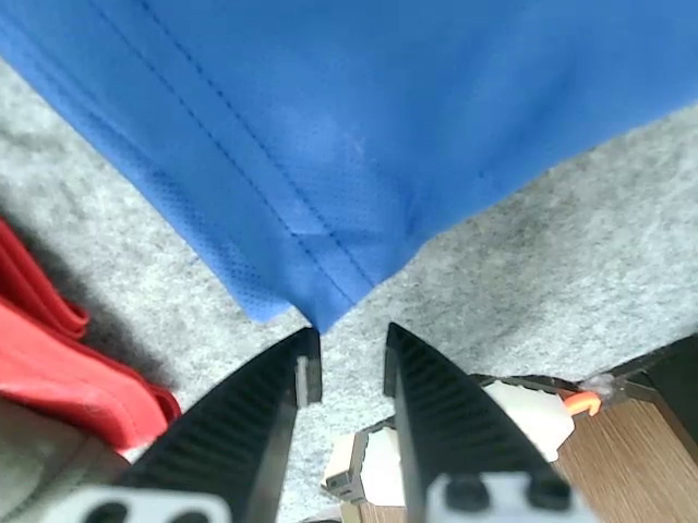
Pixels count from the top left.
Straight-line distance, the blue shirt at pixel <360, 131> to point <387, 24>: 2.6cm.
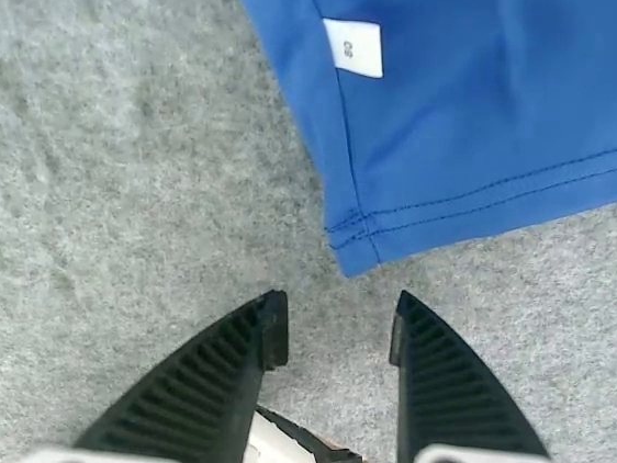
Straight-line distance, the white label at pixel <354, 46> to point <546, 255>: 11.8cm.
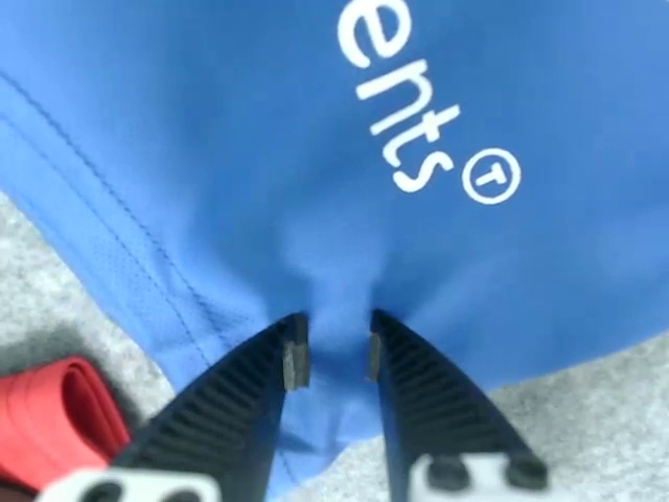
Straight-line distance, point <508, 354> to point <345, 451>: 6.6cm.
